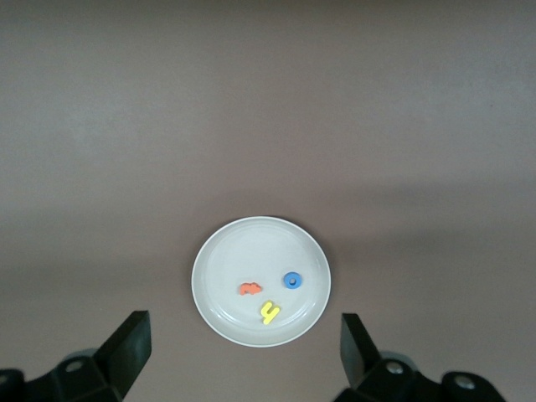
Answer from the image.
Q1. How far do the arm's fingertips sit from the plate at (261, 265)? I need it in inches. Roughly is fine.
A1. 12in, roughly.

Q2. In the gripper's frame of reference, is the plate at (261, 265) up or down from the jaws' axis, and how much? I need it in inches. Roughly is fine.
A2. The gripper should go 3in down.

